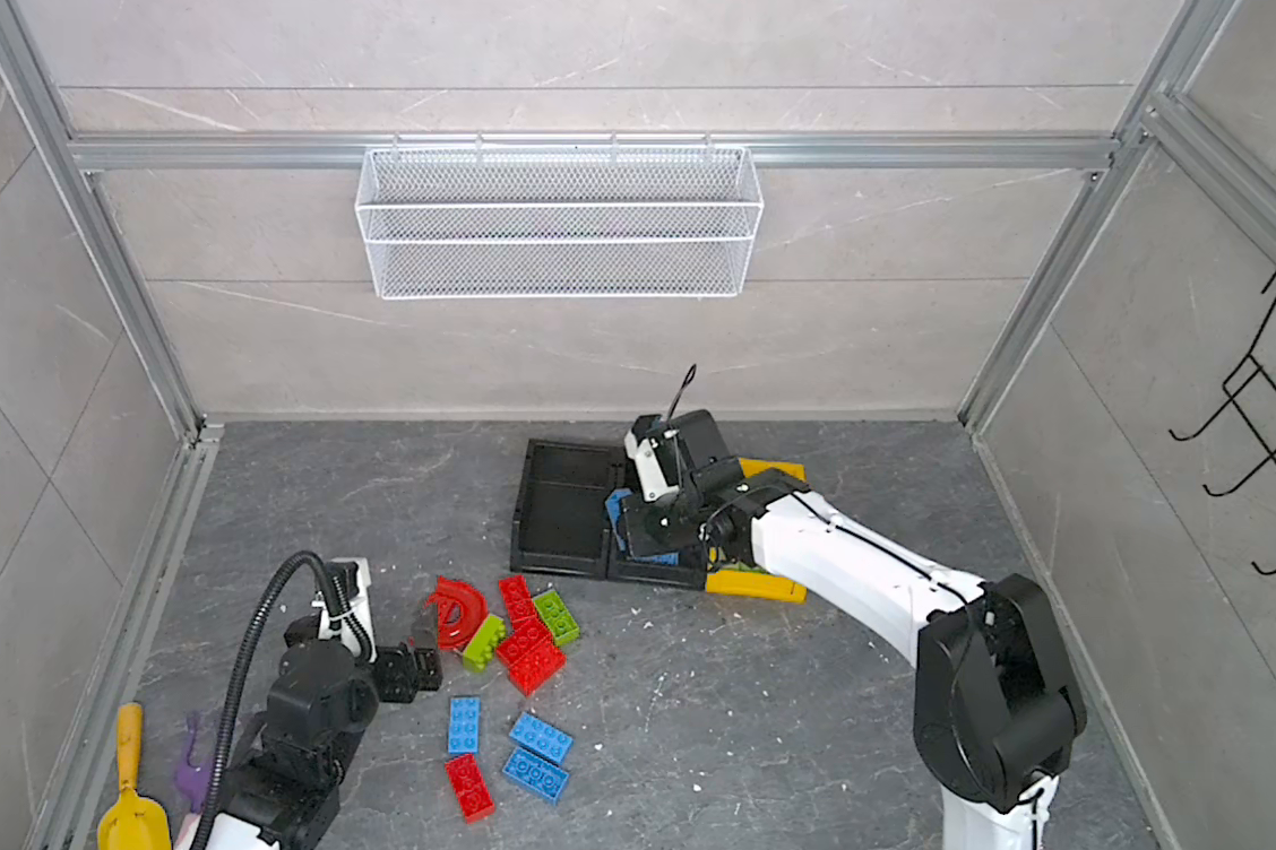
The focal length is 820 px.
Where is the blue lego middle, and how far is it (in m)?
(528, 731), 0.905 m
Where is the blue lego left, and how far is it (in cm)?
(466, 714), 91.8 cm
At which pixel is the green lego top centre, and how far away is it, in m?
(563, 627), 0.991 m
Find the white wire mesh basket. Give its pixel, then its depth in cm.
(612, 231), 95.8 cm
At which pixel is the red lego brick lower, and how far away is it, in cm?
(471, 788), 86.5 cm
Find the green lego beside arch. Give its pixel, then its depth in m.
(489, 635), 0.969 m
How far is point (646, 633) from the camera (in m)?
1.003
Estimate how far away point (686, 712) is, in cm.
94.2
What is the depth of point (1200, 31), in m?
0.831
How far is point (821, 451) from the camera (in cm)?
120.1
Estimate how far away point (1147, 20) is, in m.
0.849
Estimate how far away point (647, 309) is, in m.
1.125
